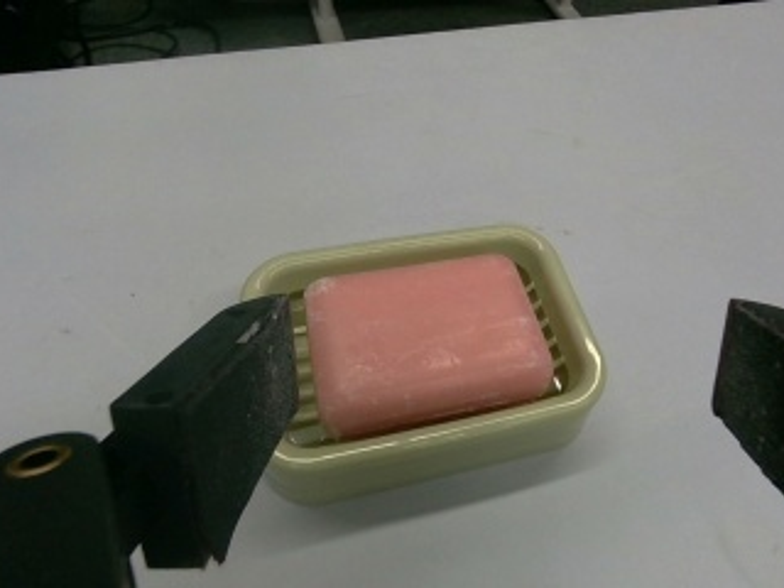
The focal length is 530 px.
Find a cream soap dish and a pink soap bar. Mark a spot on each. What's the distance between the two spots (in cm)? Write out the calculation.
Cream soap dish: at (572, 410), depth ≈ 17.9 cm
Pink soap bar: at (427, 341), depth ≈ 17.1 cm
Difference in the image plane ≈ 5.4 cm
Depth difference = 17.9 - 17.1 = 0.8 cm
Distance = √(difference in the image plane² + depth difference²) = √(5.4² + 0.8²) = 5.5 cm
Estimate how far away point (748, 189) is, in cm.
29.7
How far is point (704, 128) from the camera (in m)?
0.324
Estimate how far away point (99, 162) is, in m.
0.259
